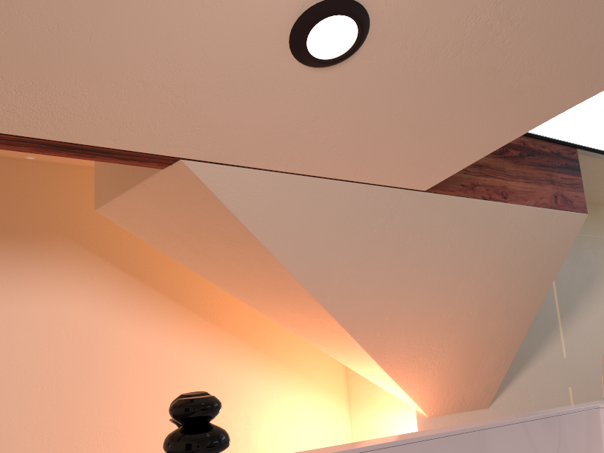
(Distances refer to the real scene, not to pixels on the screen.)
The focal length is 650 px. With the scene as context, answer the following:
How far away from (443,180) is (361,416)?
5.56ft

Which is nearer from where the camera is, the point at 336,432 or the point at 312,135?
the point at 312,135

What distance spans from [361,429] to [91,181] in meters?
2.06

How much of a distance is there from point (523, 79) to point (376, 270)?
93cm

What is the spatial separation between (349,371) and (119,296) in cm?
147

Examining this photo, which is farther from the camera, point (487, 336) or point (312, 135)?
point (487, 336)

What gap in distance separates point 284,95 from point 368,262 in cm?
94

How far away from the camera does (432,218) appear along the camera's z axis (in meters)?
2.74

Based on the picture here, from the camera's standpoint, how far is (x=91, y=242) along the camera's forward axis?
3156 millimetres

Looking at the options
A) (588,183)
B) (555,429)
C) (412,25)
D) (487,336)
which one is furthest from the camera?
(588,183)

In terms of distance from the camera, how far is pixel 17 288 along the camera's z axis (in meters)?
2.91

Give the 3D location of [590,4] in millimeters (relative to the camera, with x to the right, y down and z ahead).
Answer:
(928, -716, 2110)

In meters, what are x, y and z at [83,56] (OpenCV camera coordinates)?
(-0.55, -0.43, 1.63)

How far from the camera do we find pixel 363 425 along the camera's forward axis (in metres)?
3.77

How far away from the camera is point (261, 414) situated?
11.6 feet

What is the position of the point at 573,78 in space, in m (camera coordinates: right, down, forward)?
(1.00, -0.54, 2.41)

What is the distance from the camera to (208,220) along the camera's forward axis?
232 cm

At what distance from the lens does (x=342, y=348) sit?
3.01 meters

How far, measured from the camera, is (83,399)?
2.99 metres

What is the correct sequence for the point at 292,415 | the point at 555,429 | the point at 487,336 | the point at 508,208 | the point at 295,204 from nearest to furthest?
the point at 295,204 < the point at 555,429 < the point at 508,208 < the point at 487,336 < the point at 292,415

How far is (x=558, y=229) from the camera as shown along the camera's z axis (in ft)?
10.7

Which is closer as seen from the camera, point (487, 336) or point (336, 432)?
point (487, 336)

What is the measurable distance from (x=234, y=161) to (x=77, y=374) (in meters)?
1.50
